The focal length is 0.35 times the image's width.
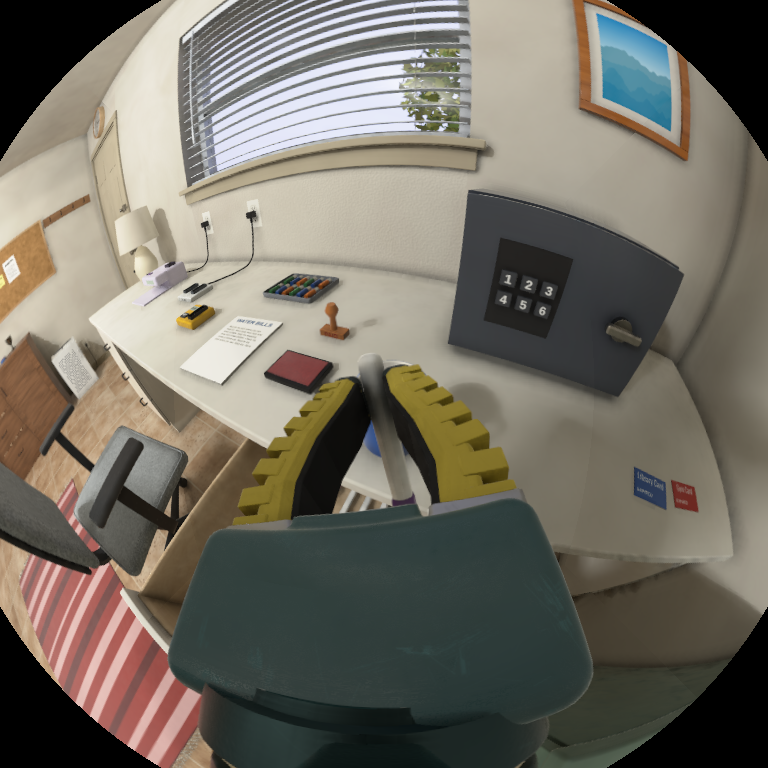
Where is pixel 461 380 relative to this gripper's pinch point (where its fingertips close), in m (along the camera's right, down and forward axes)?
(0.129, -0.013, 0.279)

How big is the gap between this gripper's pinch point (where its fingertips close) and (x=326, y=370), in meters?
0.296

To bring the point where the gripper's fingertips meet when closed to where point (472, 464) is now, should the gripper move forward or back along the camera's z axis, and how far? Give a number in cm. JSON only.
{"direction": "back", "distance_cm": 7.3}

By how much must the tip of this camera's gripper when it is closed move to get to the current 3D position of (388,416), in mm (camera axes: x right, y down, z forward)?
(7, 10, 1)

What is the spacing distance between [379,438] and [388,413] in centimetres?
1.6

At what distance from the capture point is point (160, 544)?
0.753 meters

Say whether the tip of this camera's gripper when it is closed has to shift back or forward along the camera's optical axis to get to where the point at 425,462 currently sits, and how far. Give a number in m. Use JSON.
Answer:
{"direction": "back", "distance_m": 0.060}

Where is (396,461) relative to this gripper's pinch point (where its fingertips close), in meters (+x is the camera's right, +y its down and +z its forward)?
(0.011, 0.036, 0.008)

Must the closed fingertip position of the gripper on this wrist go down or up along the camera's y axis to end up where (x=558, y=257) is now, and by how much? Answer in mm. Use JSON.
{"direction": "up", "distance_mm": 182}

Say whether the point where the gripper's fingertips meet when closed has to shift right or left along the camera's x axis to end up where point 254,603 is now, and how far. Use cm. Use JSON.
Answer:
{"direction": "left", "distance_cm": 2.0}

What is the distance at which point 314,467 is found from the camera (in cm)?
8.9

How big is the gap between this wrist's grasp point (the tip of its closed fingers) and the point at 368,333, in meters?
0.389

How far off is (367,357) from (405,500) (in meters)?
0.090

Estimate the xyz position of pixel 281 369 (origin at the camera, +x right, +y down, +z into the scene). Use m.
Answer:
(-0.170, -0.024, 0.420)

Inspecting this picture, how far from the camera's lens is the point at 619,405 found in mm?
369

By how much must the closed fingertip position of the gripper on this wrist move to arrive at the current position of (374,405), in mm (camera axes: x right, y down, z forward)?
(-1, 4, 0)

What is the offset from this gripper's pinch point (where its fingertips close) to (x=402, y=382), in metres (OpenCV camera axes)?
(0.012, -0.008, -0.023)

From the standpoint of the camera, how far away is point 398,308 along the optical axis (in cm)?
58.5

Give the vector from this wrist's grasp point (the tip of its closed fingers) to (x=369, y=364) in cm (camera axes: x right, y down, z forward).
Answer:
(-0.3, -1.8, -0.6)
